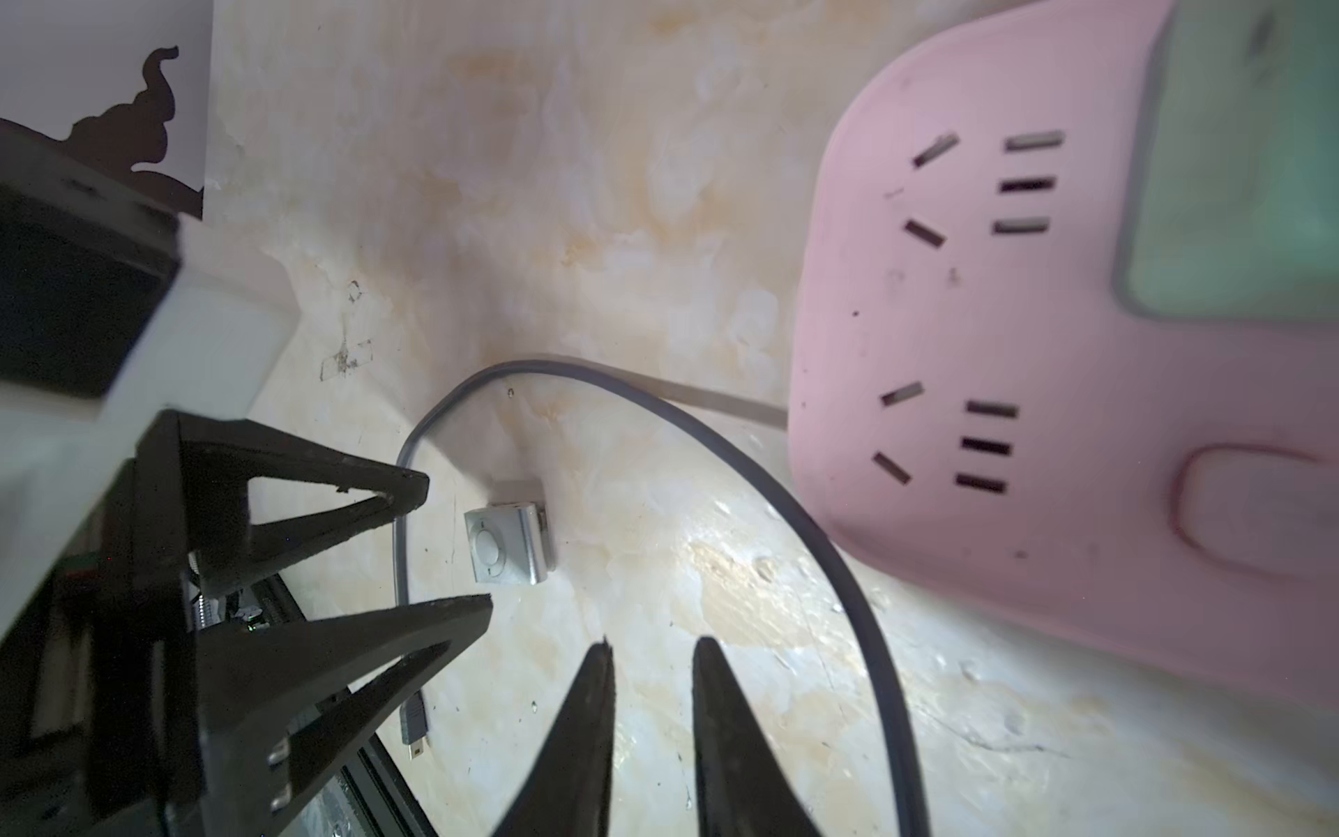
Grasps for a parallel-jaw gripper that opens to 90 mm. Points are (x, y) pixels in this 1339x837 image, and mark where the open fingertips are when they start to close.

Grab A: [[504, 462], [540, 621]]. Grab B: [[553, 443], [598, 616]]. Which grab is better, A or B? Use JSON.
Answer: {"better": "A", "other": "misses"}

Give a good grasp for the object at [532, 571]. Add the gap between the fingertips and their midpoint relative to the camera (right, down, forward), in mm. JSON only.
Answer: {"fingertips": [[499, 463], [527, 620]], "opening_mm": 62, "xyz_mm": [-59, 54, 196]}

